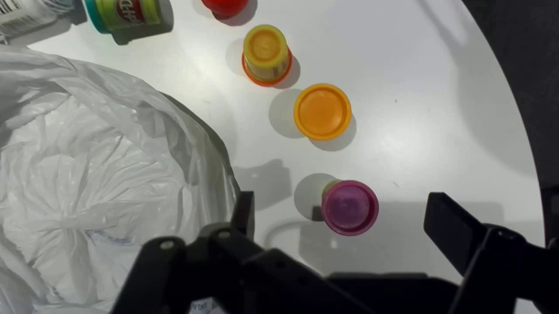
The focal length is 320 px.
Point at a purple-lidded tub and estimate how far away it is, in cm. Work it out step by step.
Position in the image: (350, 208)
Endpoints: (321, 208), (378, 208)
Size in pixels = 378 - 321 = 57 px
True size: about 4.9 cm
Distance = focal length * true size / size in pixels = 320 * 4.9 / 57 = 27.5 cm
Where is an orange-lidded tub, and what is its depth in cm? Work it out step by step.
Position in the image: (323, 112)
Endpoints: (293, 112), (351, 112)
Size in pixels = 351 - 293 = 58 px
True size: about 5.0 cm
Distance = focal length * true size / size in pixels = 320 * 5.0 / 58 = 27.6 cm
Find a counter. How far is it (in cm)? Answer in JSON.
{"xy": [415, 152], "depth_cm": 33.8}
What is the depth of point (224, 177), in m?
0.33
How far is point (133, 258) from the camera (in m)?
0.34
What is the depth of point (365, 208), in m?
0.28
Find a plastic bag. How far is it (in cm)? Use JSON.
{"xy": [196, 152], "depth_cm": 28.0}
